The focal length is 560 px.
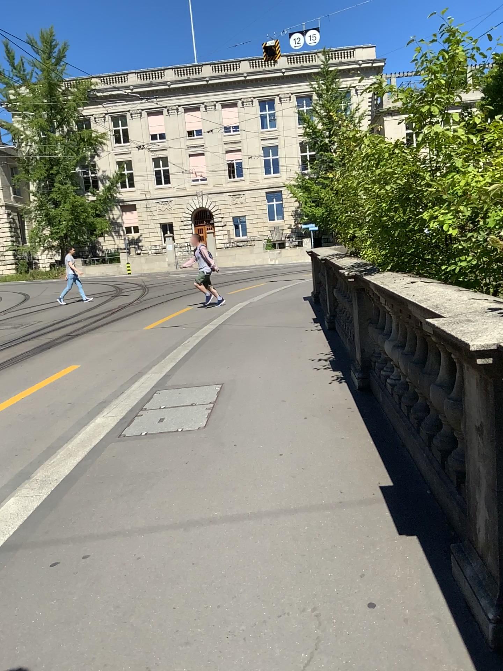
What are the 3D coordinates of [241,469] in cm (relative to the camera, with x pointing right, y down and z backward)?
(-7, 86, -355)

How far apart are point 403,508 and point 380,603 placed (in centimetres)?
73

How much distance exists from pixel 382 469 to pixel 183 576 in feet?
4.62

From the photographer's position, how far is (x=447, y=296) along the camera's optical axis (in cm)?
254

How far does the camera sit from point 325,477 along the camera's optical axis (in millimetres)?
3291

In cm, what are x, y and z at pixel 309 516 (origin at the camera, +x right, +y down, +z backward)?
(29, 93, -285)

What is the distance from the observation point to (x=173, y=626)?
2.15m

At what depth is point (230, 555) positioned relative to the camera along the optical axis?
258cm

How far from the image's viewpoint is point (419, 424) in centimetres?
321

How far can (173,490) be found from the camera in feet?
11.0

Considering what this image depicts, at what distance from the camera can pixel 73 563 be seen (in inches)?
106

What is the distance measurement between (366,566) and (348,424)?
188cm

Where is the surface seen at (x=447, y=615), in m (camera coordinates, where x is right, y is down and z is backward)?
(0.71, 1.03, -2.05)

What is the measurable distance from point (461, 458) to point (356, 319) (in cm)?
246

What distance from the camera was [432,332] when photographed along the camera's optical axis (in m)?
2.27

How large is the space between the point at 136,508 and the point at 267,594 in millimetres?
1156

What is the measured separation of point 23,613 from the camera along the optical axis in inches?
92.7
